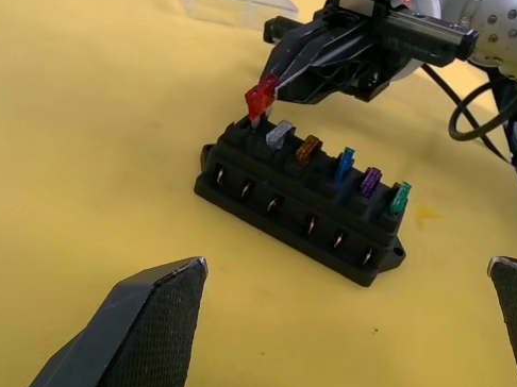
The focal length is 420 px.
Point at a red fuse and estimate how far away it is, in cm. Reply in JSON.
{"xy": [257, 97], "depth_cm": 17.6}
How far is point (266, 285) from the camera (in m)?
0.183
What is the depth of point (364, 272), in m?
0.189
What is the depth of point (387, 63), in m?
0.231
